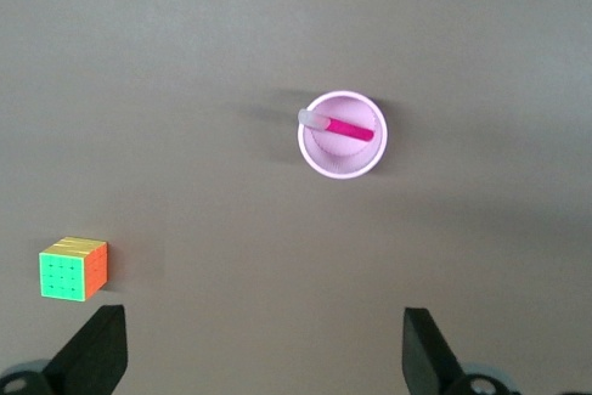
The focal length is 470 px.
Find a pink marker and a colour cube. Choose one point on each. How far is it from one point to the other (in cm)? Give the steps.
Pink marker: pixel (310, 119), depth ≈ 46.6 cm
Colour cube: pixel (73, 267), depth ≈ 58.0 cm
Offset across the image ≈ 33.7 cm
Depth offset = 58.0 - 46.6 = 11.4 cm
Distance = √(offset across the image² + depth offset²) = √(33.7² + 11.4²) = 35.6 cm
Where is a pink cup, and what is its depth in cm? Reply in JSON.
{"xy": [334, 156], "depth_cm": 56.8}
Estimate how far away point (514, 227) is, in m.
0.569
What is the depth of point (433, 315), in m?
0.601
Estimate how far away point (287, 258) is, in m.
0.609
